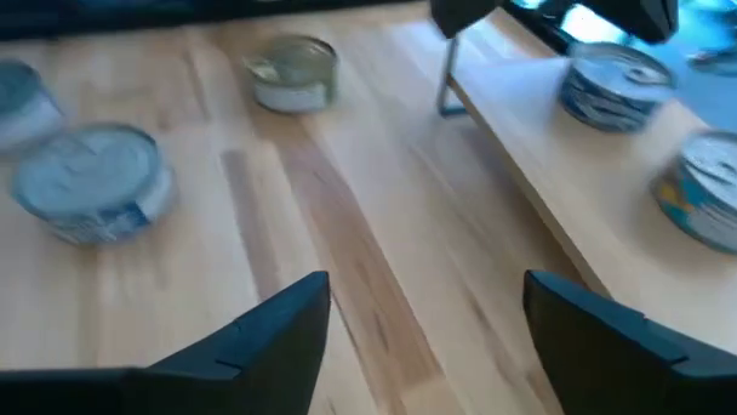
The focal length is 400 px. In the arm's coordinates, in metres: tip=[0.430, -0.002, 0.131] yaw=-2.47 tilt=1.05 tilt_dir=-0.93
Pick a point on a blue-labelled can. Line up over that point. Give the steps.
Blue-labelled can: pixel (715, 187)
Spot straight below the gripper: (399, 413)
Offset right in the image: about 0.190 m
Offset up in the image: about 0.114 m
Image right, in the arm's axes = (cos(yaw), sin(yaw)) = (cos(-2.47), sin(-2.47)) = (-0.783, -0.622)
Image up, in the arm's axes = (-sin(yaw), cos(yaw)) = (0.622, -0.783)
Move = offset right * image right + offset up * image up = 0.190 * (-0.783, -0.622) + 0.114 * (0.622, -0.783) = (-0.078, -0.207) m
Goal = tip + move = (0.430, -0.002) + (-0.078, -0.207) = (0.352, -0.209) m
Length of the move = sqrt((-0.078)^2 + (-0.207)^2) = 0.221 m
Lined up before the move (within 0.02 m)? 0.221 >= 0.02, so no
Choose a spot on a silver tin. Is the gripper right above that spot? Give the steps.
Silver tin: pixel (292, 66)
Spot straight below the gripper: (399, 413)
Offset right in the image: about -0.101 m
Offset up in the image: about 0.281 m
Image right, in the arm's axes = (cos(yaw), sin(yaw)) = (cos(-2.47), sin(-2.47)) = (-0.783, -0.622)
Image up, in the arm's axes = (-sin(yaw), cos(yaw)) = (0.622, -0.783)
Move = offset right * image right + offset up * image up = -0.101 * (-0.783, -0.622) + 0.281 * (0.622, -0.783) = (0.254, -0.157) m
Goal = tip + move = (0.430, -0.002) + (0.254, -0.157) = (0.684, -0.159) m
Length of the move = sqrt(0.254^2 + (-0.157)^2) = 0.299 m
Lined up (within 0.02 m)? 0.299 >= 0.02, so no
